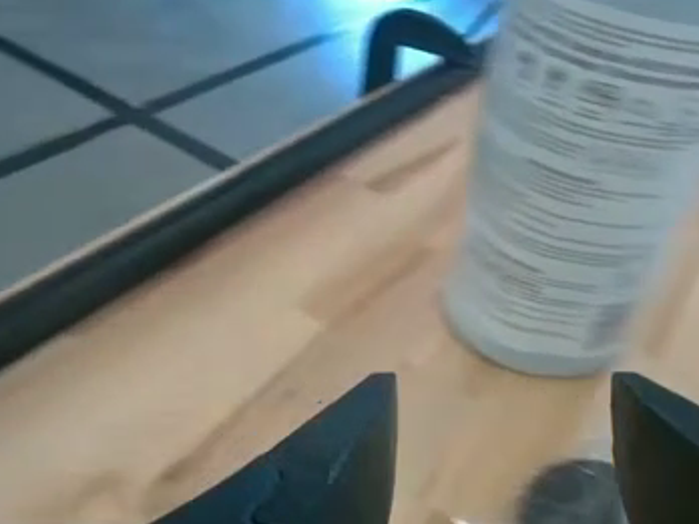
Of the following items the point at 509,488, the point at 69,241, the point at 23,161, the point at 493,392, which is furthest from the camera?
the point at 23,161

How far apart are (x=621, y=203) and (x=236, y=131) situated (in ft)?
6.564

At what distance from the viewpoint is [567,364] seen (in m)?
0.316

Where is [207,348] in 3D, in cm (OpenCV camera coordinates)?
(-6.8, 4.3, 33.3)

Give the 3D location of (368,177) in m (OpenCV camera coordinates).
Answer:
(0.015, -0.058, 0.456)

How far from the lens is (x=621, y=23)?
0.212 metres

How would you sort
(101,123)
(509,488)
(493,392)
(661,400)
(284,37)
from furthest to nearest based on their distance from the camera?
(284,37) → (101,123) → (493,392) → (509,488) → (661,400)

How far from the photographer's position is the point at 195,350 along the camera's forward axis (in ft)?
1.087

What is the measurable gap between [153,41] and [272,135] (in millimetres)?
806

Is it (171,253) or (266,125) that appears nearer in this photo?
(171,253)

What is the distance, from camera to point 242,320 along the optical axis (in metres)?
0.348

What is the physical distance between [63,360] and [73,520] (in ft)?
0.279

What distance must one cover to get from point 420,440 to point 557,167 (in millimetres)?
137

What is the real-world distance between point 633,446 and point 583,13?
0.579ft

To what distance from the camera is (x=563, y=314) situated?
0.964 feet

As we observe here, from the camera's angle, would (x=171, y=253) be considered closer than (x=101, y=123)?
Yes

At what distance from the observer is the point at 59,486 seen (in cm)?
27.4

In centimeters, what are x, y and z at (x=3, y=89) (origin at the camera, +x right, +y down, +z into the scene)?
(-107.9, -54.2, 226.5)

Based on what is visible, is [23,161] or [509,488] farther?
[23,161]

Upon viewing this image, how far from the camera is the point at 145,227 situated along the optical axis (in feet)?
1.221

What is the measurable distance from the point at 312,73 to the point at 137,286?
2267 mm

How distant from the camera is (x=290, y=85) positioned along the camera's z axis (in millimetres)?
2428

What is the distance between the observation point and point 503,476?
0.280 meters
